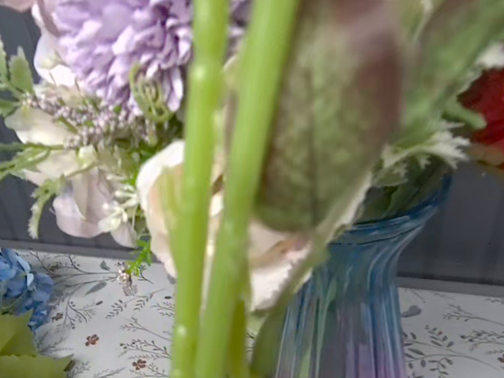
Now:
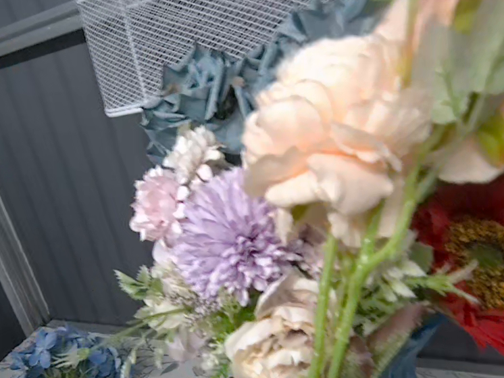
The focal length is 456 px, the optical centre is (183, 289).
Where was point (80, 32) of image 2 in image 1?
out of view
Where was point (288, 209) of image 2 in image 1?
out of view
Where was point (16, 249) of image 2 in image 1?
out of view
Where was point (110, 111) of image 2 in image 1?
out of view
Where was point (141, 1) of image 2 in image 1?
out of view
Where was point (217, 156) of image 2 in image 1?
out of view
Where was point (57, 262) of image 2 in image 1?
out of view
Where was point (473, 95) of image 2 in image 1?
out of view
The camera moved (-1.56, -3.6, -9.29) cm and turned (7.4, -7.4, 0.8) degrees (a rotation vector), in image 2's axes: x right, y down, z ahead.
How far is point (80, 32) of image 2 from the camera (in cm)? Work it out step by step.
In image 1: out of view, so can't triangulate
Depth ≈ 60.2 cm
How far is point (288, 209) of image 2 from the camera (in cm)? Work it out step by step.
In image 1: out of view, so can't triangulate
Depth ≈ 17.8 cm
